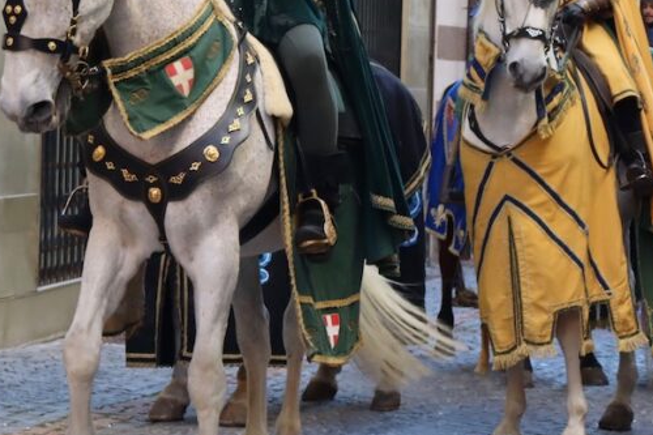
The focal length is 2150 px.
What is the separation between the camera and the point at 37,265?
12439 millimetres

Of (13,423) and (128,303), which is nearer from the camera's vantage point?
(128,303)

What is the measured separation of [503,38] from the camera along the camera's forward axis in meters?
8.47

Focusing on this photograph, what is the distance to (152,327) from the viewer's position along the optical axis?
9.73 metres

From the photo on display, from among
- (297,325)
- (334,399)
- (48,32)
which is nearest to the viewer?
(48,32)

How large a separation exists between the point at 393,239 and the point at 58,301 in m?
5.06

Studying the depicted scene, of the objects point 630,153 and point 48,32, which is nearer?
point 48,32

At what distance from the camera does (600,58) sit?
9194 millimetres

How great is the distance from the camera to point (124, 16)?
6.82 meters

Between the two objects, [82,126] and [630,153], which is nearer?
[82,126]

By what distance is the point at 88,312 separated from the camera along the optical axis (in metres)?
6.87

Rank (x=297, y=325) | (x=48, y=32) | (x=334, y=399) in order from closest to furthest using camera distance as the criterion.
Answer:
(x=48, y=32), (x=297, y=325), (x=334, y=399)

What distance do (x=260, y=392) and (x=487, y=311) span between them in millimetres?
1352

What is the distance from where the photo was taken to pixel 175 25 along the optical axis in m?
6.92

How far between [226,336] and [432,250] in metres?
10.3

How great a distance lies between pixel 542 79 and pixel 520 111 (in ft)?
1.39

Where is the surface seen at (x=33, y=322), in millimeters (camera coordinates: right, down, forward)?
(-1668, 593, 12335)

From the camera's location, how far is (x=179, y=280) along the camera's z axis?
857 cm

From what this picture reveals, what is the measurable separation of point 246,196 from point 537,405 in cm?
377

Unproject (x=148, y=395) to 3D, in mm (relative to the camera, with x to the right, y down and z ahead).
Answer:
(-859, 856, 10448)

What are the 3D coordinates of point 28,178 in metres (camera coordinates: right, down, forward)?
(-1.70, -0.22, 12.31)

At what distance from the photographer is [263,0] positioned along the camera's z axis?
759 centimetres

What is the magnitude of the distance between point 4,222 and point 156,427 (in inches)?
116
